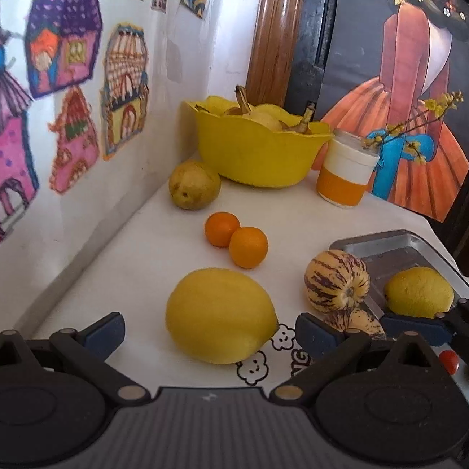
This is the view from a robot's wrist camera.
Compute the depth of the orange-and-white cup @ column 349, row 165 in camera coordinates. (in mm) I'd estimate 321 mm.
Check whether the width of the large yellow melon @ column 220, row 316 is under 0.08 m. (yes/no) yes
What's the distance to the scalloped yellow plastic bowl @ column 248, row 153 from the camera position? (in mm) I'd say 299 mm.
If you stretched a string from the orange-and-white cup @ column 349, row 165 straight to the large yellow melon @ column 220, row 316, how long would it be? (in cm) I get 30.8 cm.
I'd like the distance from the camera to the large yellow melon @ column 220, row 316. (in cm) Around 12.7 cm.
